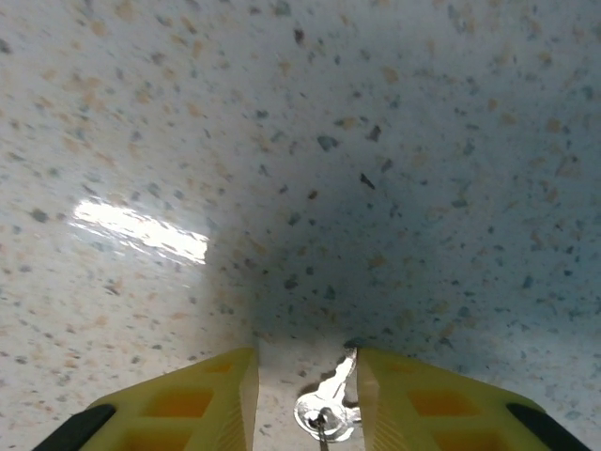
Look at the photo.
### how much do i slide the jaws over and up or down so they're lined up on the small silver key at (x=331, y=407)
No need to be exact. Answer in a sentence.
To line the gripper up with the small silver key at (x=331, y=407), it should move 1 centimeter right and 2 centimeters down.

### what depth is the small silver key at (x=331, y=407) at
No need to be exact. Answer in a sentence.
By my estimate, the small silver key at (x=331, y=407) is 10 centimeters from the camera.

